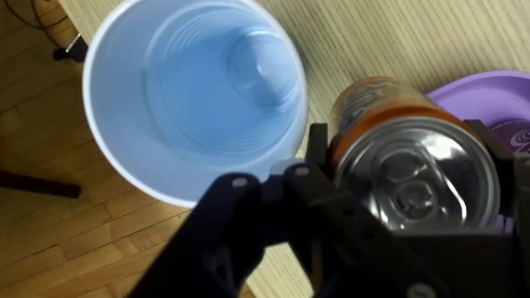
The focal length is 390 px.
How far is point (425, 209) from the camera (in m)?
0.137
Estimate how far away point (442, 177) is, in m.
0.136
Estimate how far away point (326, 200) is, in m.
0.100
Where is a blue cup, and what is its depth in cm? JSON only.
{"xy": [195, 89], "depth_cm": 22.8}
